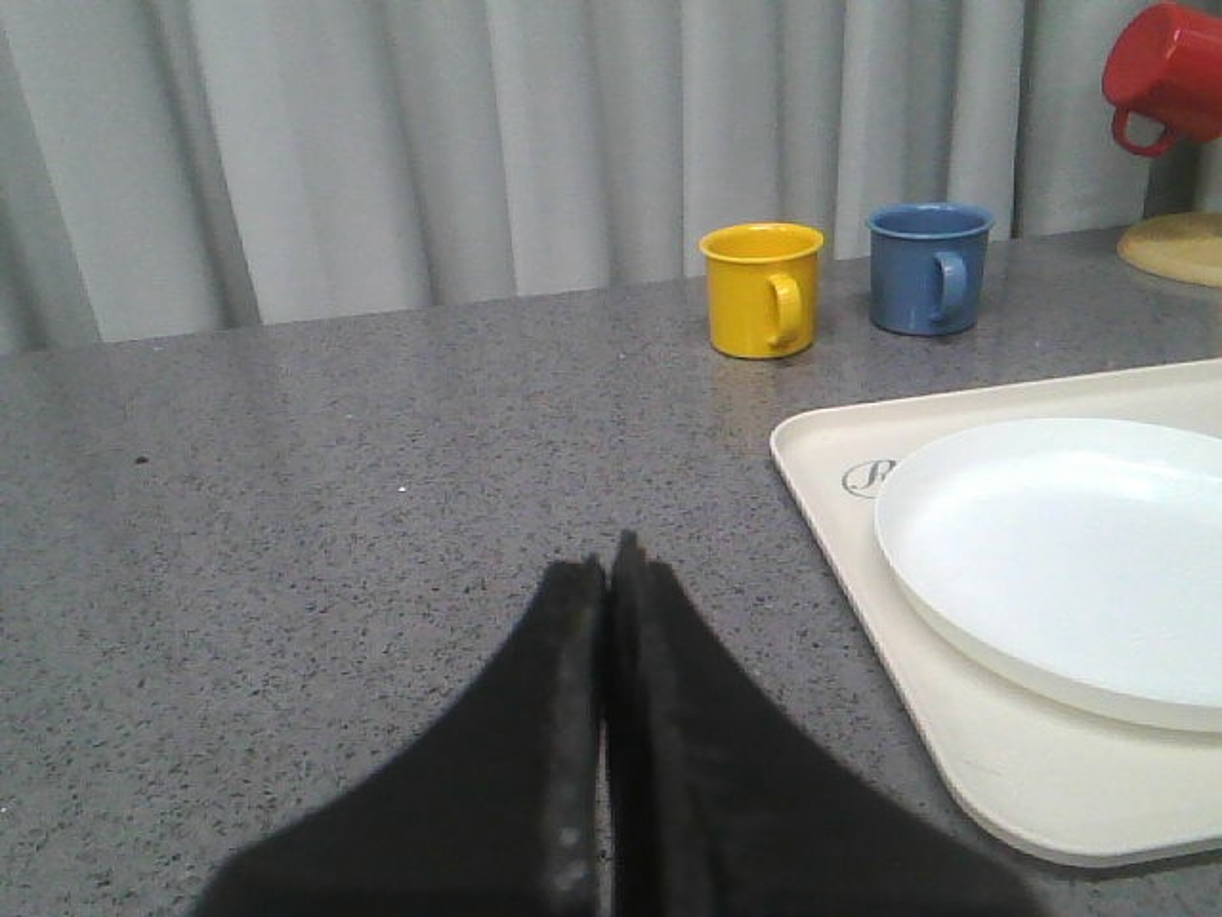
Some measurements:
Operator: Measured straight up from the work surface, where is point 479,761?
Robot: 0.184m
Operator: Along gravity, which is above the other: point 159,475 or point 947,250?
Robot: point 947,250
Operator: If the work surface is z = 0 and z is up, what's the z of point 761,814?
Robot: 0.184m
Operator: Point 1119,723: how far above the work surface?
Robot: 0.000m
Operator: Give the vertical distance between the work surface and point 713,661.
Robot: 0.176m
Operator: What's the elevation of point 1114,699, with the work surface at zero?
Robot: 0.018m
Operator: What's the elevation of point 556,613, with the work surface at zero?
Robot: 0.174m
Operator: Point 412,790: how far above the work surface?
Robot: 0.186m
